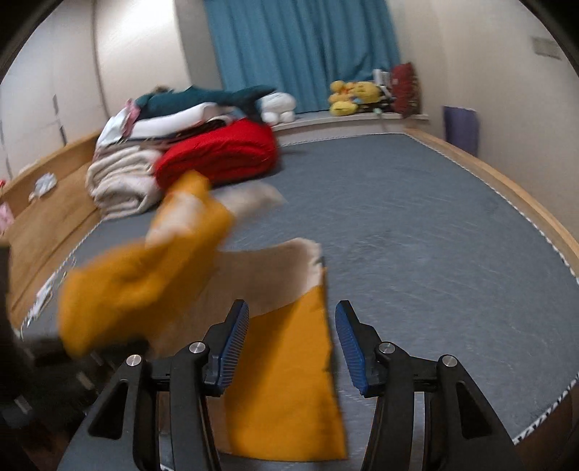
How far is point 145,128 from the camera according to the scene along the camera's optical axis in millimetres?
864

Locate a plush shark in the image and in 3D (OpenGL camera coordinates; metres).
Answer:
(209, 97), at (-0.394, 0.724, -0.875)

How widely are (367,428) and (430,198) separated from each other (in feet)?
1.918

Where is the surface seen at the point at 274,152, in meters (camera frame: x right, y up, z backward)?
(-0.065, 0.391, -0.889)

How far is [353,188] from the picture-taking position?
0.664 meters

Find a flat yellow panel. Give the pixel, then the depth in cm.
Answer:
[290, 380], 22.0 cm

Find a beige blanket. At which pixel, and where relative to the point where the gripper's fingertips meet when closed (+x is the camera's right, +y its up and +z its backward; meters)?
(119, 181), offset (-0.888, 0.368, -0.752)

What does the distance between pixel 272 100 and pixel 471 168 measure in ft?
3.871

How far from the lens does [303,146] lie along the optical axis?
1.229m

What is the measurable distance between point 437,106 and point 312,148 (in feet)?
3.001

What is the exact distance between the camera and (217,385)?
61mm

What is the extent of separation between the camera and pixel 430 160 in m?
0.765

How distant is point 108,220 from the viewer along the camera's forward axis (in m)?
1.038

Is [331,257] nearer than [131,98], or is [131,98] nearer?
[331,257]

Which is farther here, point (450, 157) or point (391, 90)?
point (391, 90)

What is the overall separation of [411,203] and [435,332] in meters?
0.388

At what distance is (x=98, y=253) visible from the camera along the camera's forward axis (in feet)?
2.368

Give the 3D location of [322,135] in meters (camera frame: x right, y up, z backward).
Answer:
(0.205, 0.676, -1.260)

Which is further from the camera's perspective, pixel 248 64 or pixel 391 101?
pixel 248 64

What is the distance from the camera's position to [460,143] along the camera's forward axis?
88.6 cm
